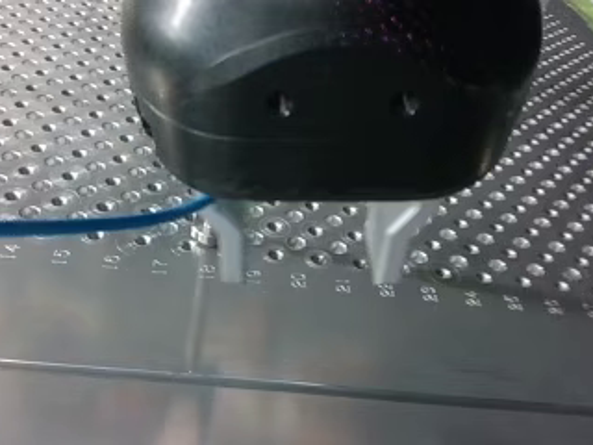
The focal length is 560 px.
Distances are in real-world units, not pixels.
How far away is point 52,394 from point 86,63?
24.5 cm

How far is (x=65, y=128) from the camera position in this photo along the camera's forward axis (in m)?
0.30

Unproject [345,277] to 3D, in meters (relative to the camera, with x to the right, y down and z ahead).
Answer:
(0.022, 0.025, 0.254)

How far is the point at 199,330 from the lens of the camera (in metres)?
0.21

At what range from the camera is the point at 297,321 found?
0.746 feet

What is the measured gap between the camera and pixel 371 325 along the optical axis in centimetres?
23.5

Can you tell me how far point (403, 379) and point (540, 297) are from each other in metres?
0.09

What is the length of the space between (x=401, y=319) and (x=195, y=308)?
87 millimetres

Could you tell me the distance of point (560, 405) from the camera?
0.22 meters

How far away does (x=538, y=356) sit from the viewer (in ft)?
0.79

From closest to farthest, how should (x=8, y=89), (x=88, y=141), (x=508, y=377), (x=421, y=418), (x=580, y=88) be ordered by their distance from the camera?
(x=421, y=418) < (x=508, y=377) < (x=88, y=141) < (x=8, y=89) < (x=580, y=88)

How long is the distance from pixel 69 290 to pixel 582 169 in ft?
1.06

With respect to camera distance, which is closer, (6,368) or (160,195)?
(6,368)

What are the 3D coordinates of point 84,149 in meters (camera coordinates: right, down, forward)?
(-0.110, -0.038, 0.287)

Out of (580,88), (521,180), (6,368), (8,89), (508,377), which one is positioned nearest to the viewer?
(6,368)

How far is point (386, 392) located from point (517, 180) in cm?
19.7

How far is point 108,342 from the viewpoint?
0.20 m

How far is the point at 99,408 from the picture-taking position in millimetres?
180

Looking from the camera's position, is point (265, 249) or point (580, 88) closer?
point (265, 249)

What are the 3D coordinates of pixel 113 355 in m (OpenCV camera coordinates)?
(-0.065, 0.047, 0.197)

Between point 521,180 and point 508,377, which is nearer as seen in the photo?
point 508,377

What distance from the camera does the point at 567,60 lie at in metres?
0.55

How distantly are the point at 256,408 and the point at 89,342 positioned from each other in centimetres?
6.5
